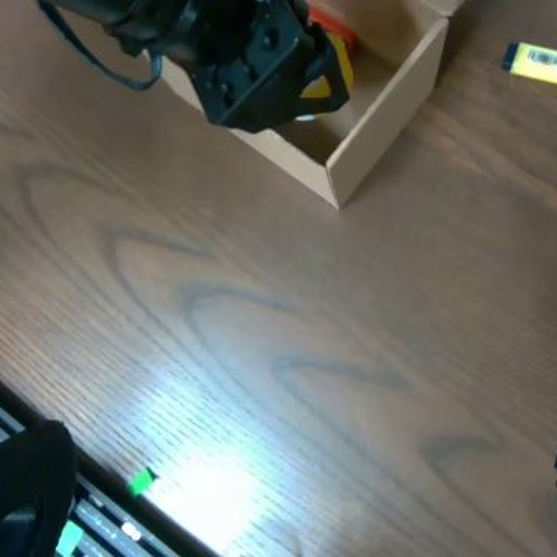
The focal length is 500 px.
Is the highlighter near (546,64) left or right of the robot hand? right
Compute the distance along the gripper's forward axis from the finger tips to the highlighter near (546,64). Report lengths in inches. 14.7
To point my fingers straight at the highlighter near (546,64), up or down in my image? up
